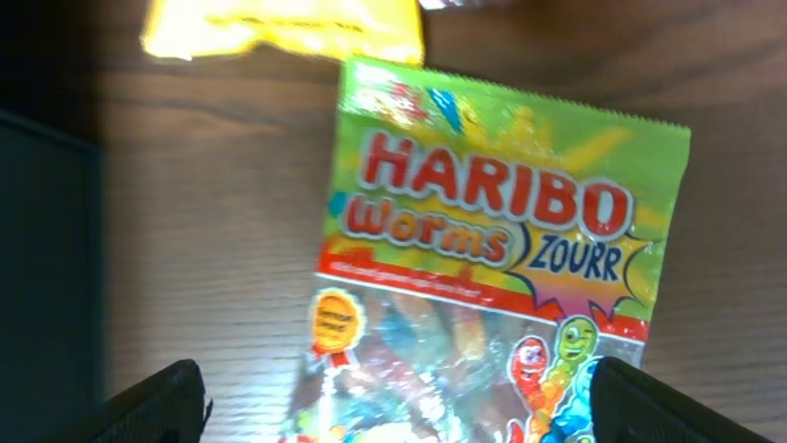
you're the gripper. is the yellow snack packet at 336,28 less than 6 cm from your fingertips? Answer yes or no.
No
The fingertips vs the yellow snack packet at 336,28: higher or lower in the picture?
Lower
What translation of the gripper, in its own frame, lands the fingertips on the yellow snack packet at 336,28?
2.2 cm left; 7.6 cm up; 11.6 cm forward
